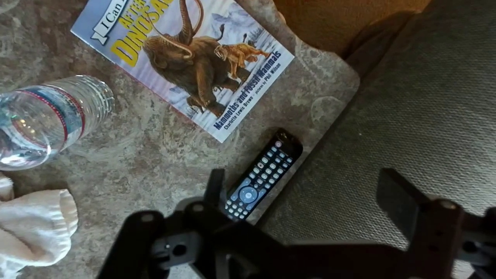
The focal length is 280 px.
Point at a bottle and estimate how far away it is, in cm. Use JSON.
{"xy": [52, 111], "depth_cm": 24.9}
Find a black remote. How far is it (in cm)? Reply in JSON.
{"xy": [279, 154], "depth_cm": 39.3}
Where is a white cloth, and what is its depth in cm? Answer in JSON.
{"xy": [38, 215], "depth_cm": 39.4}
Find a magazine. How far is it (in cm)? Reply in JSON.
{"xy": [192, 45], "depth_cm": 36.1}
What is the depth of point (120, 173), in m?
0.41
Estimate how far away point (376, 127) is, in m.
0.33
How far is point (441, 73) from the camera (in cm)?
29.2
